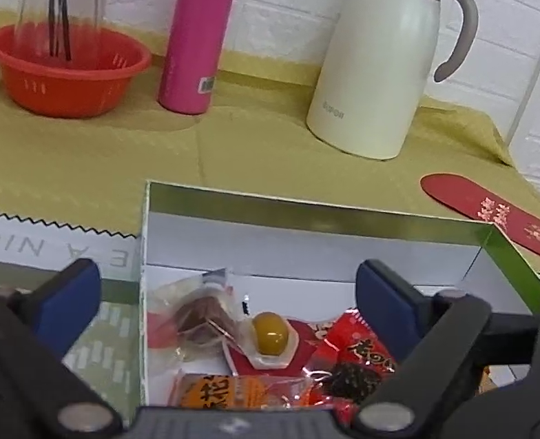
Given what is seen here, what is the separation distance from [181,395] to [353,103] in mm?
439

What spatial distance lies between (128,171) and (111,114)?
12.4 cm

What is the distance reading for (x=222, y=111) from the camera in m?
0.619

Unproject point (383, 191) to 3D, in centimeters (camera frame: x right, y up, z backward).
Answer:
(12.7, 2.9, -56.1)

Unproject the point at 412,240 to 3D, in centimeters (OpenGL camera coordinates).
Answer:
(10.8, -1.8, -38.2)

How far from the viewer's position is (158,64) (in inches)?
24.95

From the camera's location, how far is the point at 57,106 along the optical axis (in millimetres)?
473

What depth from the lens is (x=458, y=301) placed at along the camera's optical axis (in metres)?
0.105

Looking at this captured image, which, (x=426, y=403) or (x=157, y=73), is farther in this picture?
(x=157, y=73)

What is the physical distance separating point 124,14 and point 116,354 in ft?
1.531

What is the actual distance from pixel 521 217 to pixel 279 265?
0.377 m

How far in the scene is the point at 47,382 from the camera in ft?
0.225

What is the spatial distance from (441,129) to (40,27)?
1.851 ft

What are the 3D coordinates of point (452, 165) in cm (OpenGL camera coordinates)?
(25.3, 6.9, -67.7)

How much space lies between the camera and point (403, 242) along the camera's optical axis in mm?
381

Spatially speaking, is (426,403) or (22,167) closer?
(426,403)

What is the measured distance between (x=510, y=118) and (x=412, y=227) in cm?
52.2

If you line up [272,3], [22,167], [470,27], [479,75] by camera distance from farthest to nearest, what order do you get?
[479,75] > [272,3] > [470,27] > [22,167]

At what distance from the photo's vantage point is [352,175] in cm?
56.9

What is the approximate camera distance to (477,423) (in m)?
0.061

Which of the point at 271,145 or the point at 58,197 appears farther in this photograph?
the point at 271,145

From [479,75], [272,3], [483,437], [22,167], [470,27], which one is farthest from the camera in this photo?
[479,75]

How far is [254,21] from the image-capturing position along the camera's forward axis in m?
0.624
